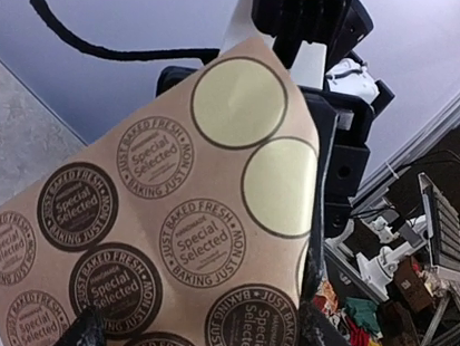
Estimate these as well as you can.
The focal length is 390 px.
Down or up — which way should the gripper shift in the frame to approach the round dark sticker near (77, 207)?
up
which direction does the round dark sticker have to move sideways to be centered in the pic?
right
